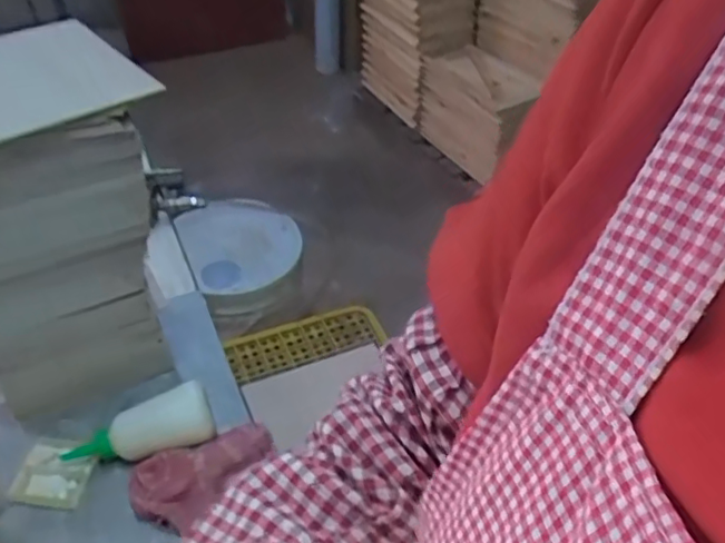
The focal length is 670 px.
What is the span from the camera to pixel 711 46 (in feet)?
0.565

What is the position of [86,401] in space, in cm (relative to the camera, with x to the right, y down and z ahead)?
(-31.3, 14.7, 76.2)

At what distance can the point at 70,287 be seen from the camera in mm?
655

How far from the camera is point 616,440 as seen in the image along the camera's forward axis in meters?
0.157

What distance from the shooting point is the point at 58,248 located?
613mm

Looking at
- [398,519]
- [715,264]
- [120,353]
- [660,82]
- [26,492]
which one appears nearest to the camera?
[715,264]

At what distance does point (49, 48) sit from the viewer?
64.9 centimetres

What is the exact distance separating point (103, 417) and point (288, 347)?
62.6cm

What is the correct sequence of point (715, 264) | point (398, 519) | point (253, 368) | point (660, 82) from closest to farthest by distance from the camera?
point (715, 264)
point (660, 82)
point (398, 519)
point (253, 368)

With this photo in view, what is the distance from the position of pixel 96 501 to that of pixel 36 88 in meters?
0.469

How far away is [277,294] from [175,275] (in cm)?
44.2

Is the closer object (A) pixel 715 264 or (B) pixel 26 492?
(A) pixel 715 264

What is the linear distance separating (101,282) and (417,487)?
476mm

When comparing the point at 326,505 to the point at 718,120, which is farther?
the point at 326,505

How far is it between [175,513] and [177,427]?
0.299ft

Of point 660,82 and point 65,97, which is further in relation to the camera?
point 65,97

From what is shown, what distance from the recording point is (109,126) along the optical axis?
0.554 metres

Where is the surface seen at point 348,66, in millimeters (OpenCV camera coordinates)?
(-57, -814, 2663)

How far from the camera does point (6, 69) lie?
2.375ft

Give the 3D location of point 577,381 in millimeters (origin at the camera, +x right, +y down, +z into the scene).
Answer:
(55, 28, 171)

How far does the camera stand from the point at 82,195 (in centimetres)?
58.6

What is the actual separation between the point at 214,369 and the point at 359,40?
2.060m

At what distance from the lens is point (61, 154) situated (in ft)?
1.800
